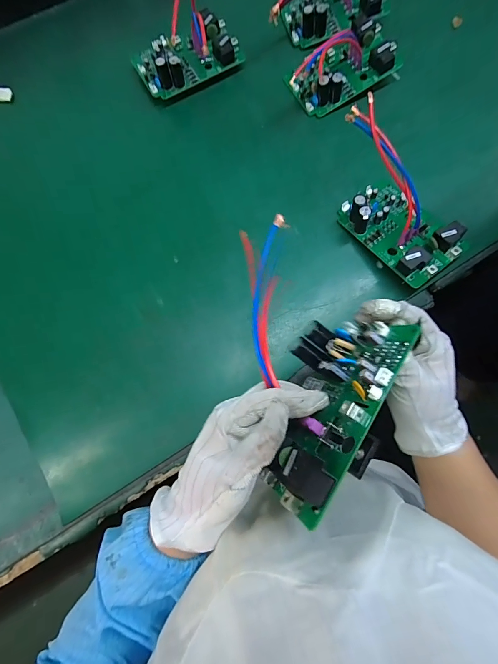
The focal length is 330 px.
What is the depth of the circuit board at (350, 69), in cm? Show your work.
Opposite edges: (293, 95), (395, 41)
Real size ≈ 17.7 cm
Size in the image = √((395 − 293)² + (95 − 41)²) = 115 px
Distance = focal length × real size ÷ size in the image = 330 × 17.7 ÷ 115 = 50.8 cm
